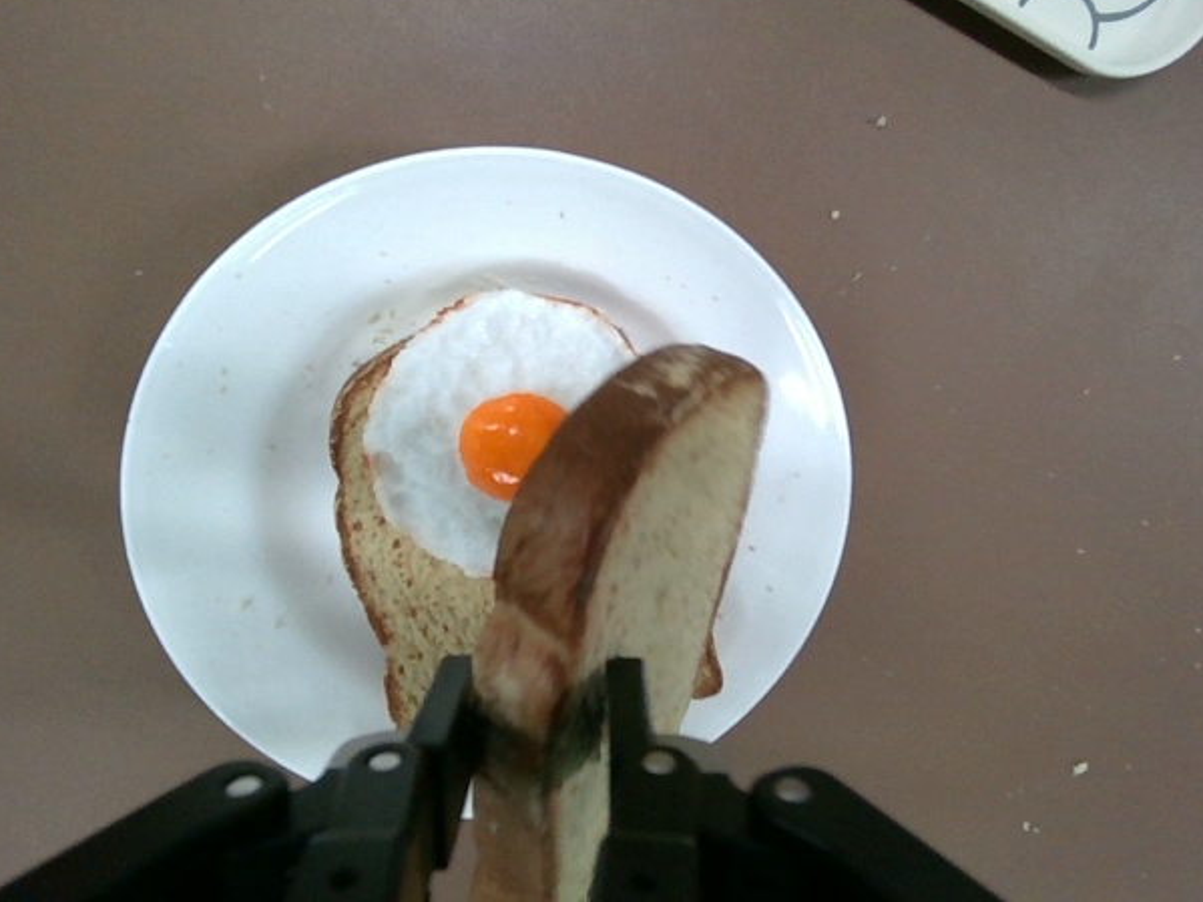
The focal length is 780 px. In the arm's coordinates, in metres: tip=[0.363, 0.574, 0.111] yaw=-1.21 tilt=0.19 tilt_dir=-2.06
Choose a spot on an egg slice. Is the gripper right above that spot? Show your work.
Egg slice: at (474, 491)
Spot straight below the gripper: (546, 706)
Error right in the image: about -0.014 m
Error up in the image: about 0.018 m
Image right, in the arm's axes = (cos(yaw), sin(yaw)) = (cos(-1.21), sin(-1.21)) = (0.353, -0.936)
Image up, in the arm's axes = (-sin(yaw), cos(yaw)) = (0.936, 0.353)
Move = error right * image right + error up * image up = -0.014 * (0.353, -0.936) + 0.018 * (0.936, 0.353) = (0.012, 0.019) m
New position = tip + move = (0.363, 0.574) + (0.012, 0.019) = (0.375, 0.593) m
Distance to move = sqrt(0.012^2 + 0.019^2) = 0.022 m
Lined up (within 0.02 m)? 0.022 >= 0.02, so no
